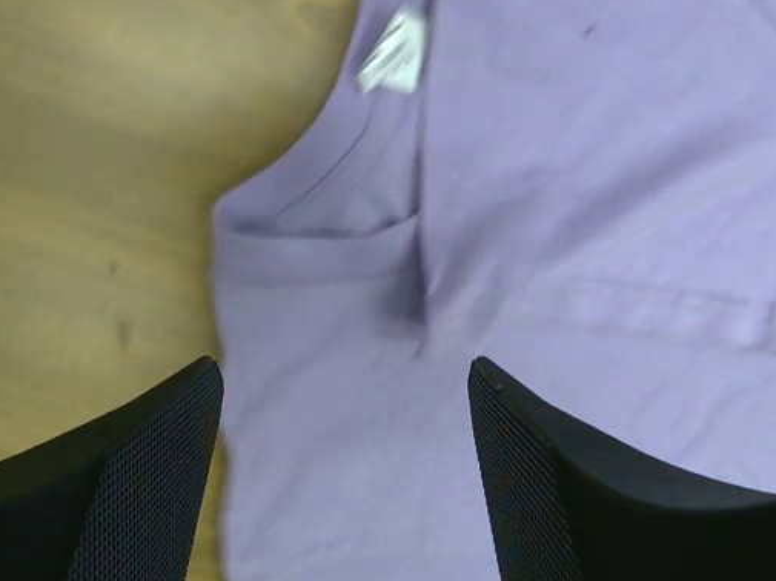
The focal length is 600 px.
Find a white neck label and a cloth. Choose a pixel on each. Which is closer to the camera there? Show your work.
White neck label: pixel (395, 65), depth ≈ 21.3 cm
Cloth: pixel (603, 203), depth ≈ 24.7 cm
Compare the depths: 21.3 < 24.7
Closer: white neck label
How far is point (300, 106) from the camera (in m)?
0.212
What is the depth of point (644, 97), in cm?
23.8
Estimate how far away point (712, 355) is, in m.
0.281
